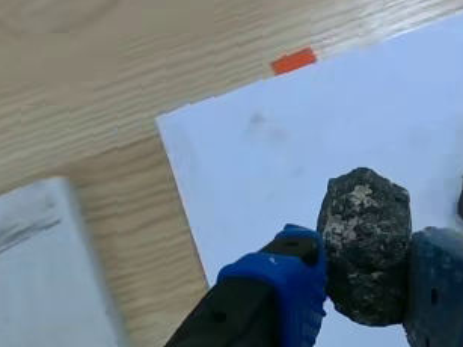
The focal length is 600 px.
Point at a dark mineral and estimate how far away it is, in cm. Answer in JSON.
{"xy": [365, 211], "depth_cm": 13.7}
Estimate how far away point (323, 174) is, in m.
0.262
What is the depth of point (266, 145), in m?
0.264
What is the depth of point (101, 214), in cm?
26.0
